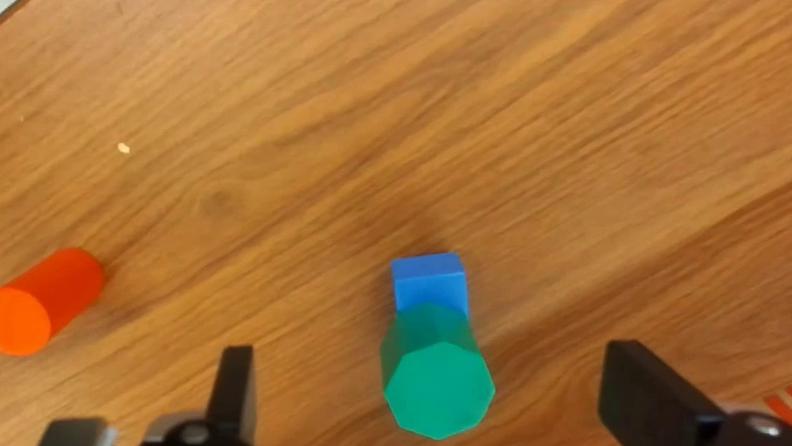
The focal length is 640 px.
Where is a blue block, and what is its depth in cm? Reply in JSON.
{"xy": [429, 275], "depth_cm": 26.2}
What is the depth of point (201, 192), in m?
0.302
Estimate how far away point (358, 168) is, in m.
0.292
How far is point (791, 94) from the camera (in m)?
0.268
